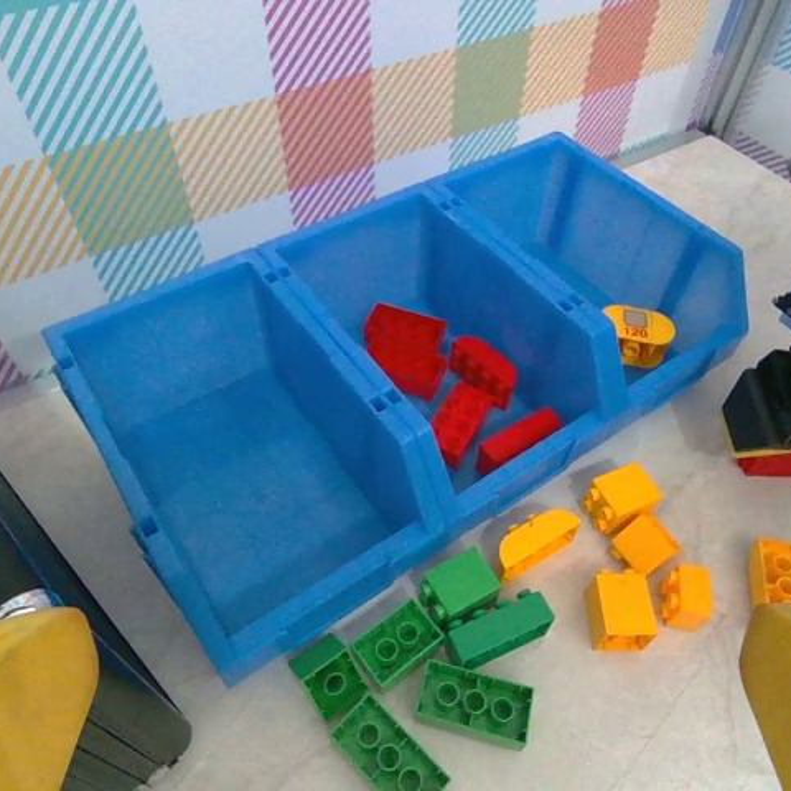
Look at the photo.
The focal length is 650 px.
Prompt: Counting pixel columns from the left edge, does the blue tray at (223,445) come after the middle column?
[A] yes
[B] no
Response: B

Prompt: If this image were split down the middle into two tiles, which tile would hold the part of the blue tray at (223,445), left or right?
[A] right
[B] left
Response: B

